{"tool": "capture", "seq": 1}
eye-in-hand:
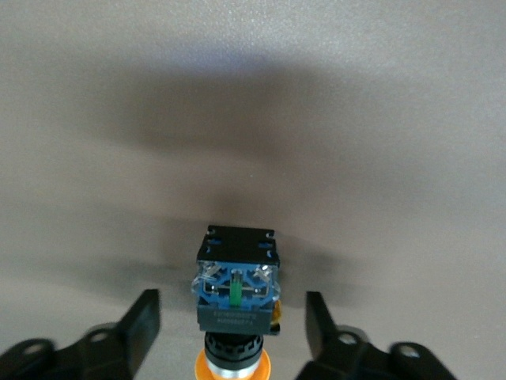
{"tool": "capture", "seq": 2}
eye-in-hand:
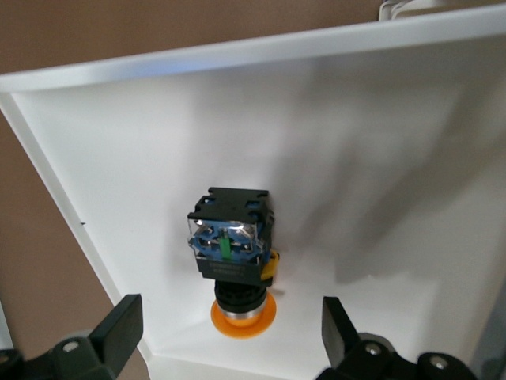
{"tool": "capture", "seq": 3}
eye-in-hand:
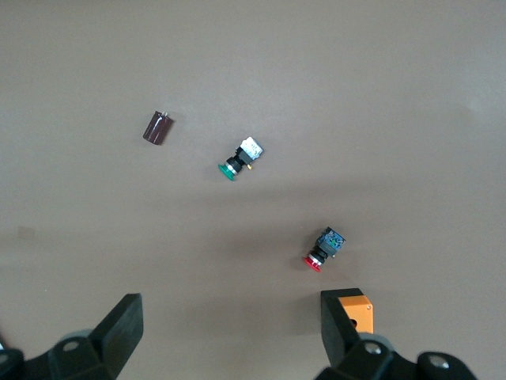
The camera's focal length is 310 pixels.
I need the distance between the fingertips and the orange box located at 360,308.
Distance is 431mm.
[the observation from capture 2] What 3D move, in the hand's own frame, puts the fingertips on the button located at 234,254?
The button located at 234,254 is 0mm to the left, 25mm up and 6mm forward.
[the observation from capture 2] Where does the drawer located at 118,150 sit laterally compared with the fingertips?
My estimate is 69mm to the left.
